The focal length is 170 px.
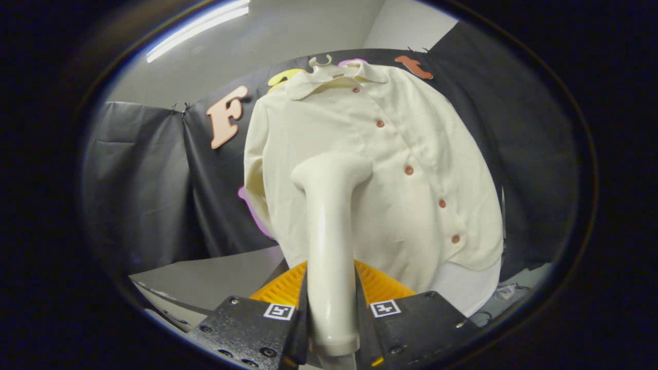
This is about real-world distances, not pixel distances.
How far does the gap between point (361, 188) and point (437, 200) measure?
126mm

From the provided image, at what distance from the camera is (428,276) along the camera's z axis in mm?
201

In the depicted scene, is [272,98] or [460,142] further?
[272,98]

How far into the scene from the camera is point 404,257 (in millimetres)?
214

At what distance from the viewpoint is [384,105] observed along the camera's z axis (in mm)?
260

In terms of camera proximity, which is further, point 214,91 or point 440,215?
point 214,91

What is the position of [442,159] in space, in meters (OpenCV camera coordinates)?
(0.186, -0.063, 0.238)

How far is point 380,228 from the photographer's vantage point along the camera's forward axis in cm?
22.3

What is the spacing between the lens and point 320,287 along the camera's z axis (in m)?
0.095

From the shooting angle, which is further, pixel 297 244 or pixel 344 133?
pixel 344 133

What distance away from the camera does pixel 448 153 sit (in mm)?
240

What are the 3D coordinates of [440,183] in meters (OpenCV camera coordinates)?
(0.175, -0.016, 0.234)

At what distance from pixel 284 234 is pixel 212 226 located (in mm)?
547

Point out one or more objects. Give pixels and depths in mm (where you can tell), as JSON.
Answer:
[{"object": "cream button-up shirt", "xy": [390, 154], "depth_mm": 241}, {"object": "ceiling light", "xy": [198, 29]}, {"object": "pale hanger", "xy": [321, 63]}, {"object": "pale panel", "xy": [462, 290]}, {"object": "cream garment steamer", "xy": [329, 225]}]

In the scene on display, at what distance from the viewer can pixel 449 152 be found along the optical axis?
24.1cm

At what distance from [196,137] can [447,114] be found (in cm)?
101.0

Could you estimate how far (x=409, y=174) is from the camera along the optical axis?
23.3cm

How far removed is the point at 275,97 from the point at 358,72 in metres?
0.182
